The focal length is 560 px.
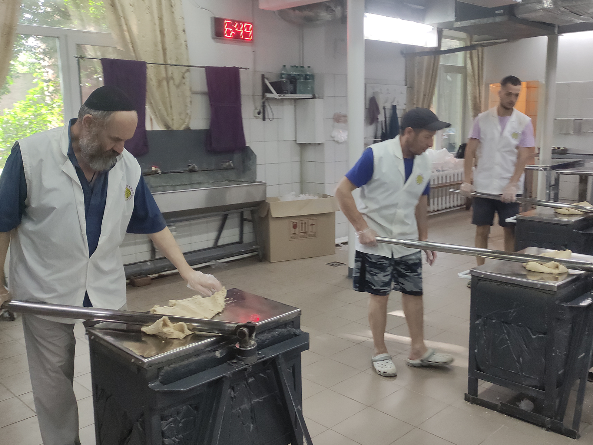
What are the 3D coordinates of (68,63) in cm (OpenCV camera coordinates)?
(-188, -132, 476)

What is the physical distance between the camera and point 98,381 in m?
1.82

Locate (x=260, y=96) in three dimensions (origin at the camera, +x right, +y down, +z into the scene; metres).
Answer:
(-0.36, -1.30, 5.78)

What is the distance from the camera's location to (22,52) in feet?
14.9

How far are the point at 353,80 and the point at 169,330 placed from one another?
330 centimetres

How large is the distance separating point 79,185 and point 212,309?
614 millimetres

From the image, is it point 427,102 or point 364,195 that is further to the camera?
point 427,102

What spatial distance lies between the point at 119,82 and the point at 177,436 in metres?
3.74

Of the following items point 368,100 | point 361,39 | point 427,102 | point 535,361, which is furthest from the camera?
point 427,102

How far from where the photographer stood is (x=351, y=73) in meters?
4.48

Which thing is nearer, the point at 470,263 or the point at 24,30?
the point at 24,30

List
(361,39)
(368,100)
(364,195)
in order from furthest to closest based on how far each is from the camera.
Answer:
(368,100) > (361,39) > (364,195)

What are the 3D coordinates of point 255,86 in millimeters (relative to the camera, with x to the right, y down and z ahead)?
(-411, -1395, 5739)

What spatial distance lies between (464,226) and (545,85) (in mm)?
1988

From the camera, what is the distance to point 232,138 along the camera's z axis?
5482mm

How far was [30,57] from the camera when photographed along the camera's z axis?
4.60 m

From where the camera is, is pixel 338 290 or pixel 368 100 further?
pixel 368 100

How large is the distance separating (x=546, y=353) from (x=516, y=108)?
7.34 m

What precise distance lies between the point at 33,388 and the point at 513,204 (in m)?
3.49

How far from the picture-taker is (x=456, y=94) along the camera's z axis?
903 cm

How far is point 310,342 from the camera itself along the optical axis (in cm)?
357

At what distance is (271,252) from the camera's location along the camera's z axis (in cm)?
553

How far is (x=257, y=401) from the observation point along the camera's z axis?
1.76m
